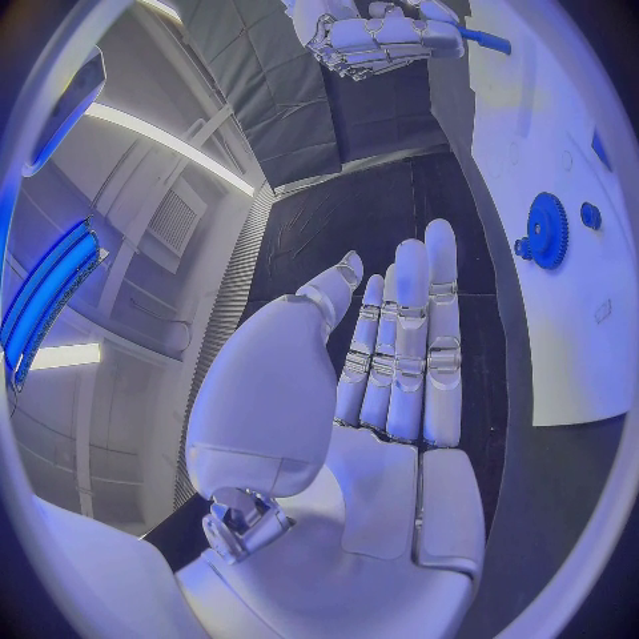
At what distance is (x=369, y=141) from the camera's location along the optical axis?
873 millimetres

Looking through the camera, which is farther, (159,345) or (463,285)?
(159,345)

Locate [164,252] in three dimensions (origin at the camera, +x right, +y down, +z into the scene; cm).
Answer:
(-167.0, -57.9, 143.3)

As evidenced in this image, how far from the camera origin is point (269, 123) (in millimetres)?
807

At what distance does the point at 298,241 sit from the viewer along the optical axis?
1.106 meters

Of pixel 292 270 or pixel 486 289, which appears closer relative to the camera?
pixel 486 289

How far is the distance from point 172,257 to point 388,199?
2.104 m

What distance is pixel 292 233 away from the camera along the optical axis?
45.72 inches

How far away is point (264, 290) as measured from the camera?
1149 millimetres

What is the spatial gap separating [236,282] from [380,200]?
3.954ft

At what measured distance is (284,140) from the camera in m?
0.896

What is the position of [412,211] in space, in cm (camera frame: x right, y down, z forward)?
(43.8, -43.4, 77.3)

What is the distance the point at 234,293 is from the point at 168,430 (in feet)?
3.699

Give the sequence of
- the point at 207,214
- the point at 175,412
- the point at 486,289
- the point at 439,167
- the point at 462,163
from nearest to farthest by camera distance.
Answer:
the point at 462,163 < the point at 486,289 < the point at 439,167 < the point at 175,412 < the point at 207,214

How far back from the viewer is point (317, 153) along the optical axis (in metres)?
0.952

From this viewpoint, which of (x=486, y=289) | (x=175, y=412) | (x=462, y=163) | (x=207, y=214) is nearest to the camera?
(x=462, y=163)

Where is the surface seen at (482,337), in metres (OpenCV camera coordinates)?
(0.586, 0.049, 0.517)

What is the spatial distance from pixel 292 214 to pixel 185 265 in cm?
140.7

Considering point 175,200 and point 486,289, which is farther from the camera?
point 175,200

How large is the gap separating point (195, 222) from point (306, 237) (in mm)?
1492

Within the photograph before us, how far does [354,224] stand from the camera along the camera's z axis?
3.031 ft

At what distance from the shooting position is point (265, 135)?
0.865 metres

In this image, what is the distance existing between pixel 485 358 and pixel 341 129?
3.826 ft
